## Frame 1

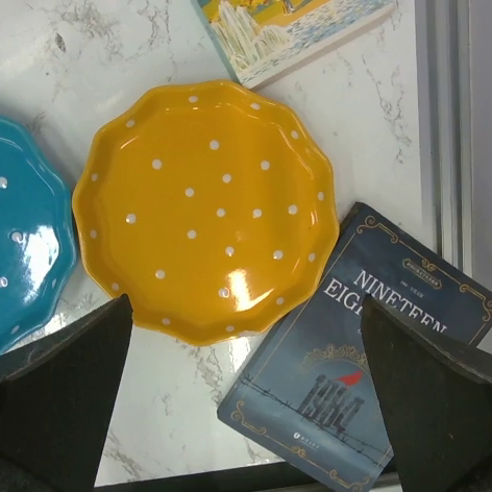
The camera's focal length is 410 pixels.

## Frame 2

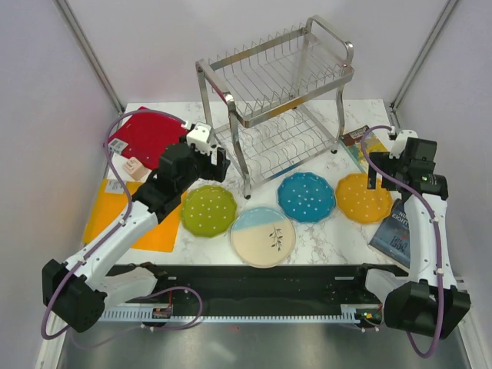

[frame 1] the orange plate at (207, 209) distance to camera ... 31.5 cm
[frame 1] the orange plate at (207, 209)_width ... 19.1 cm
